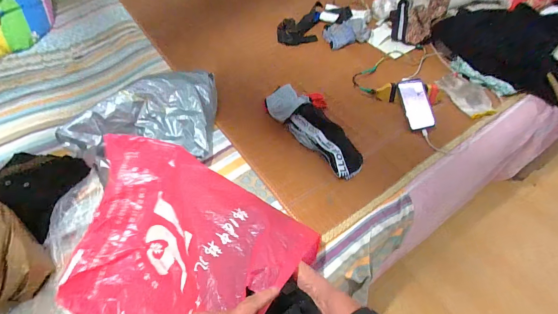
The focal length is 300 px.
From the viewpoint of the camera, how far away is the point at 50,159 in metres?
0.85

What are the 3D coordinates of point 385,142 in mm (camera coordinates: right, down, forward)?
(325, -45, 912)

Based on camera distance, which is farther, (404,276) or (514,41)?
(404,276)

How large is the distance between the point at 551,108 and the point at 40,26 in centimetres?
233.5

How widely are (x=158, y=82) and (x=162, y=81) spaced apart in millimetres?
14

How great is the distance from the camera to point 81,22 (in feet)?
5.13

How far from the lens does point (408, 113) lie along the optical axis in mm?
978

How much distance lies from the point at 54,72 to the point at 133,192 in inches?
38.92

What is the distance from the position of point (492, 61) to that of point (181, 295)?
1326 mm

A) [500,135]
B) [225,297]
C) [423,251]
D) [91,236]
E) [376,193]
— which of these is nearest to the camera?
[225,297]

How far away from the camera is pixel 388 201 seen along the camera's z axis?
0.80 m

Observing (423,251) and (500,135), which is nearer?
(500,135)

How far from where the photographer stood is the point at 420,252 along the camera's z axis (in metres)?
1.89

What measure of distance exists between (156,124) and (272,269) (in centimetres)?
60.8

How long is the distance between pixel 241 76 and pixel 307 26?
402 millimetres

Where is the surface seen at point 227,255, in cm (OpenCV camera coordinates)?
(-8.2, 15.6, 47.1)

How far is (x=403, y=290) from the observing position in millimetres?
1915

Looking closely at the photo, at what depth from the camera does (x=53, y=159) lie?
85.6 cm

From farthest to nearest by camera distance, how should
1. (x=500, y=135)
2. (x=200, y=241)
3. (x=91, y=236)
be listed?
1. (x=500, y=135)
2. (x=91, y=236)
3. (x=200, y=241)

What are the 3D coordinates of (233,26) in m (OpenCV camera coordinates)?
(-0.240, -0.691, 1.577)

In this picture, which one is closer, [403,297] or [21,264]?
[21,264]

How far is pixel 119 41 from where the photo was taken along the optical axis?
133.3 centimetres

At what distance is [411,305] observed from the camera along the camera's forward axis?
6.075ft
